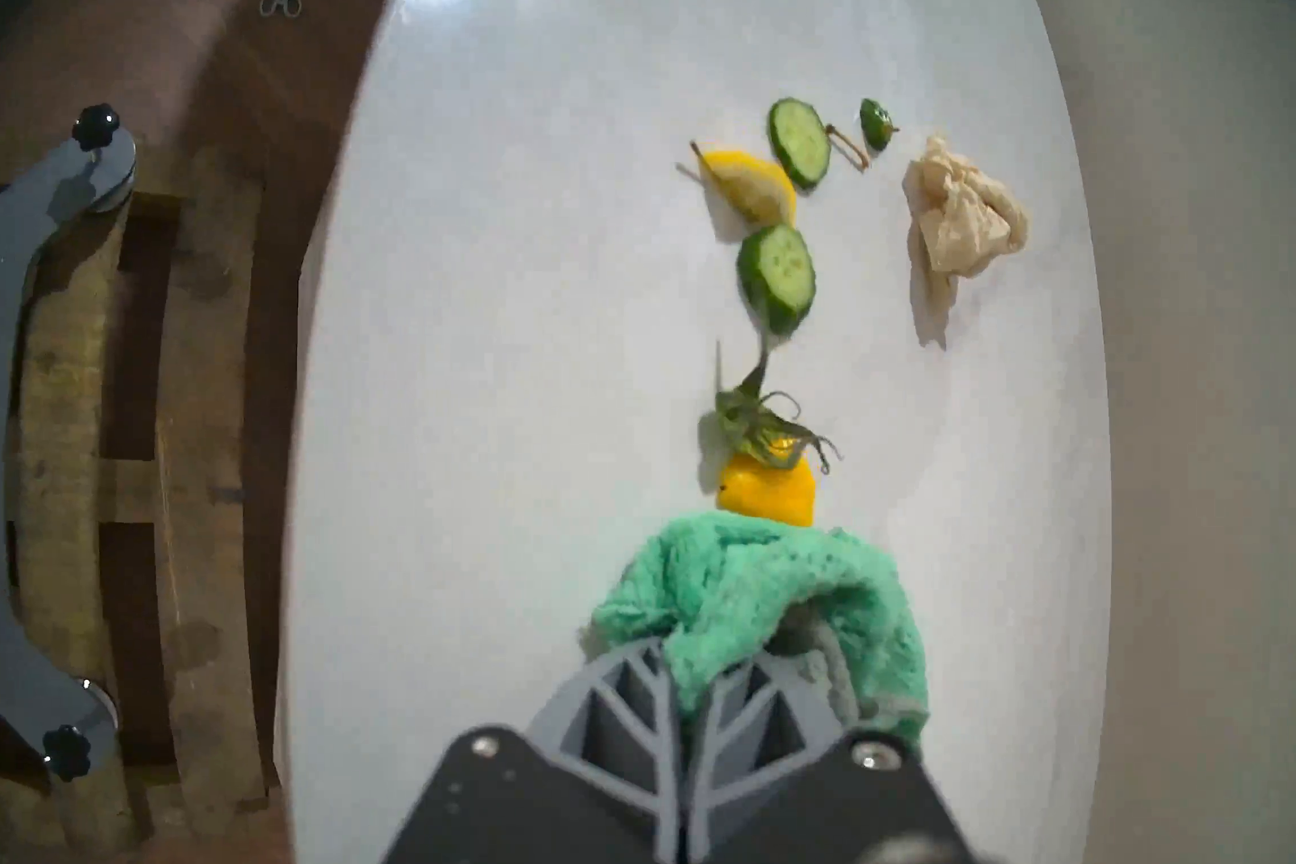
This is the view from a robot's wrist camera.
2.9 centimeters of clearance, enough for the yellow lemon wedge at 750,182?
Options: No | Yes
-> Yes
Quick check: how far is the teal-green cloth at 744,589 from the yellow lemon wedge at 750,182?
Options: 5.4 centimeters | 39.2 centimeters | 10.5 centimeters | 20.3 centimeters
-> 10.5 centimeters
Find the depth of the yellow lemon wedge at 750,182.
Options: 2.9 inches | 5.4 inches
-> 5.4 inches
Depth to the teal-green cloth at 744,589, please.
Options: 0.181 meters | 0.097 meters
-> 0.097 meters
